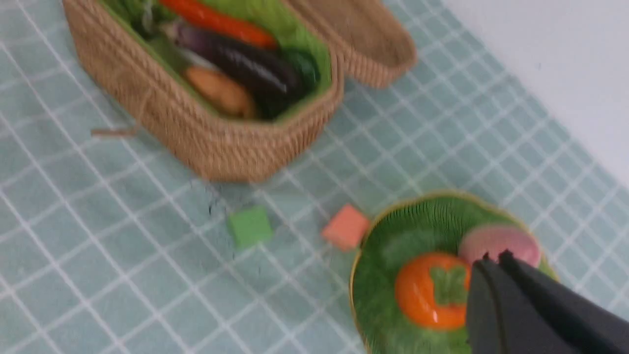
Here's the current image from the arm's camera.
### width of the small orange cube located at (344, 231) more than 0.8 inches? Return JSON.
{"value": true}

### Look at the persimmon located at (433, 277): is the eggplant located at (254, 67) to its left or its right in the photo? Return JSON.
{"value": "left"}

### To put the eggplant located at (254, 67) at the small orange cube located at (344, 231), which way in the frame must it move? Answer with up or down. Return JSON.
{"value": "down"}

